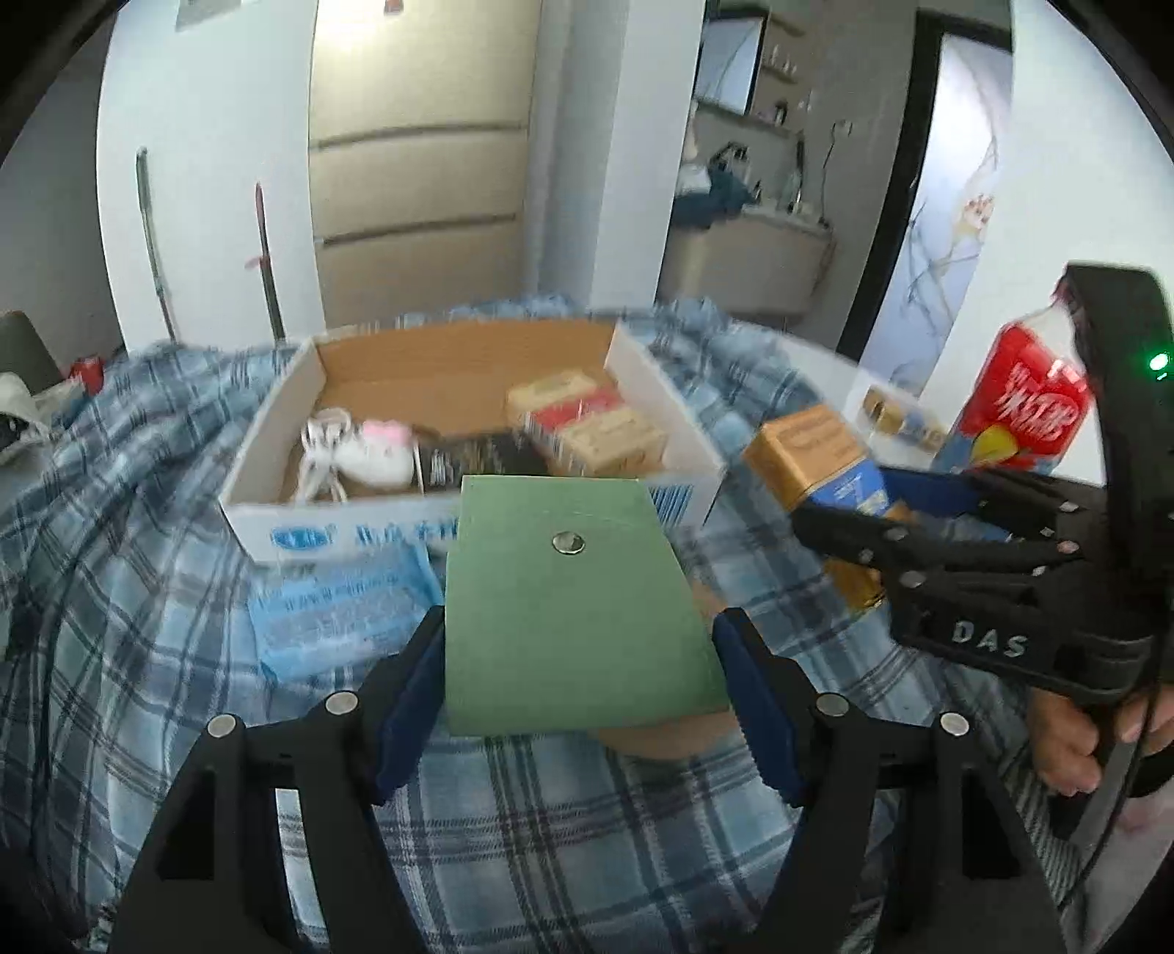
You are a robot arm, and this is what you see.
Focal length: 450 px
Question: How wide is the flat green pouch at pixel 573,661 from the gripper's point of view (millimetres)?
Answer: 69

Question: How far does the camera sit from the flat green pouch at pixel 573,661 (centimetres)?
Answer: 10.6

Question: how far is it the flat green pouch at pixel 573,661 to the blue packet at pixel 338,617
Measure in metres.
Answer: 0.095

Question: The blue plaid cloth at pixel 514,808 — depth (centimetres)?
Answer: 12.7

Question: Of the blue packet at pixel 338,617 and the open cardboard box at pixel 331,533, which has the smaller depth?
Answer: blue packet

